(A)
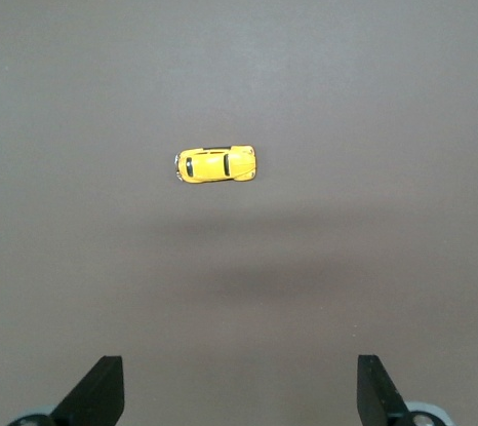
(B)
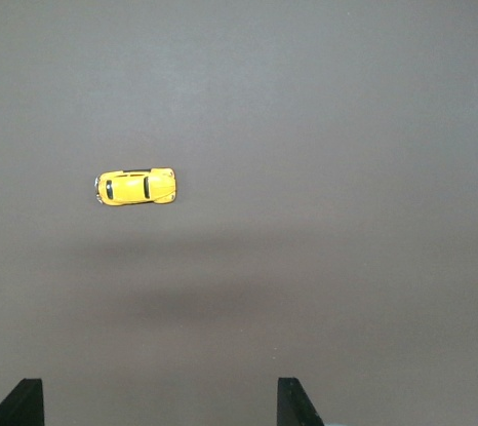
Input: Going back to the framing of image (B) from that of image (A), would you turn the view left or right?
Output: Right.
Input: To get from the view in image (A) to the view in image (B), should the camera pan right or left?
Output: Right.
